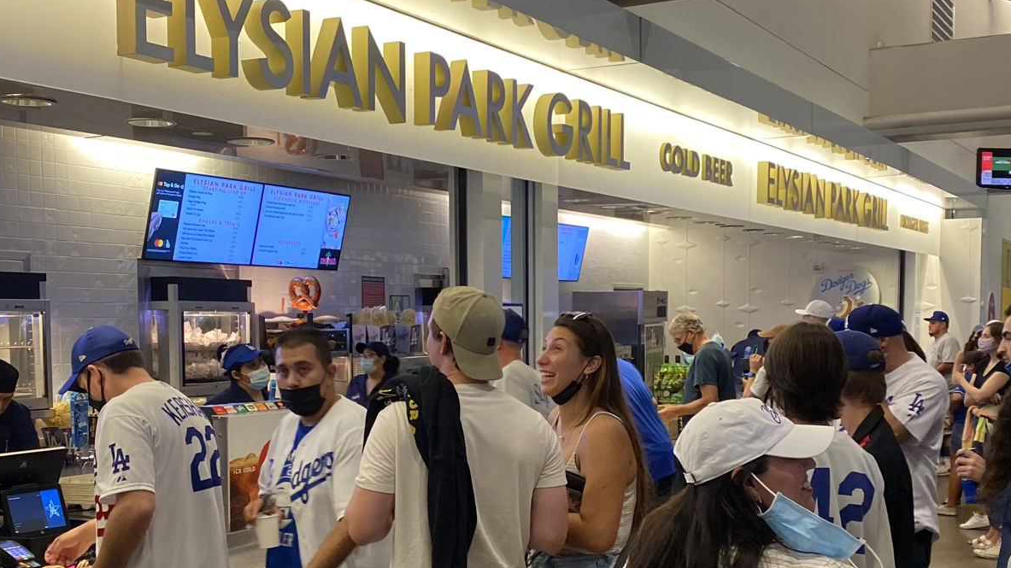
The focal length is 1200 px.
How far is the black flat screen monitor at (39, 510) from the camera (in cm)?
381.6
